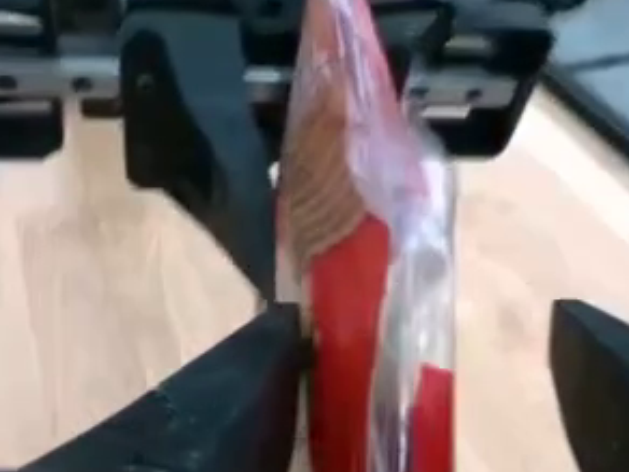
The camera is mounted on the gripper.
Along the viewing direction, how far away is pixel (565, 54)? roughly 2381 millimeters
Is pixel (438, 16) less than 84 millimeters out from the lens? nope
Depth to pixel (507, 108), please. roughly 231 millimeters
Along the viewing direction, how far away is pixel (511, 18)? roughly 206 millimeters
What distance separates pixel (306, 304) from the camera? roughly 106 millimeters
